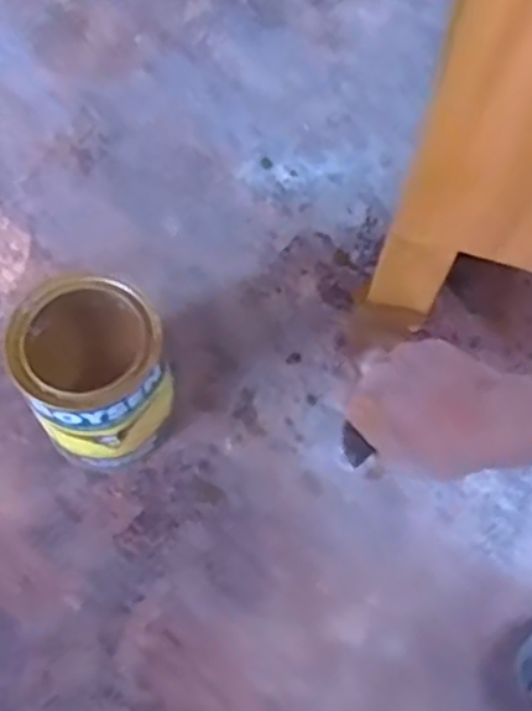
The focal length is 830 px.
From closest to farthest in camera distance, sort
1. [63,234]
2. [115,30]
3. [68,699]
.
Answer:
[68,699] → [63,234] → [115,30]

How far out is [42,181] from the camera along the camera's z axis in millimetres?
786

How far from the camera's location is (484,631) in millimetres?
632

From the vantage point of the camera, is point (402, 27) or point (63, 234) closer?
point (63, 234)

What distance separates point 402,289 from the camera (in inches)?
27.14

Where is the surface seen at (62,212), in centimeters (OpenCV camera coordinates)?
(-18.9, -13.3, 77.3)

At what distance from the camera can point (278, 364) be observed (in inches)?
28.31

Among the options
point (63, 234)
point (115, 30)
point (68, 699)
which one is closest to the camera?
point (68, 699)

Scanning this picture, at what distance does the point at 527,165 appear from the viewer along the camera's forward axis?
0.514 metres

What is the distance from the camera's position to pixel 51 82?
850 mm

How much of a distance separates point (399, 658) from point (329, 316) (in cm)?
29.0

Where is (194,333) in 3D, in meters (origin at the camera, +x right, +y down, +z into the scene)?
(-0.062, -0.019, 0.728)

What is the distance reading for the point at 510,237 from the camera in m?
0.576

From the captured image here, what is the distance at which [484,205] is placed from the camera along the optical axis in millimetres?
555

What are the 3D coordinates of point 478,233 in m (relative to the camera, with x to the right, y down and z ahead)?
(0.151, -0.087, 0.583)

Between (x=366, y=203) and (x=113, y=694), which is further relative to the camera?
(x=366, y=203)

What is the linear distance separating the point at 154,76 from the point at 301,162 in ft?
0.605

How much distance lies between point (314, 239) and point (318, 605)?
0.329 m

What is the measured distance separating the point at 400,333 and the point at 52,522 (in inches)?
13.06

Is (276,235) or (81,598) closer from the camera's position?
(81,598)

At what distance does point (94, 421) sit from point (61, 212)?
27.7cm

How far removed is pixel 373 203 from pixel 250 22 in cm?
27.0

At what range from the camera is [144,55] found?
2.847ft
